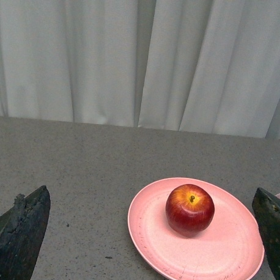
Taking depth into account, the salmon-pink plate near 206,260 and the glossy dark-red apple near 189,209 are 3 inches apart.
The glossy dark-red apple near 189,209 has a width of 3 inches.
Looking through the camera, the glossy dark-red apple near 189,209 is about 15 inches away.
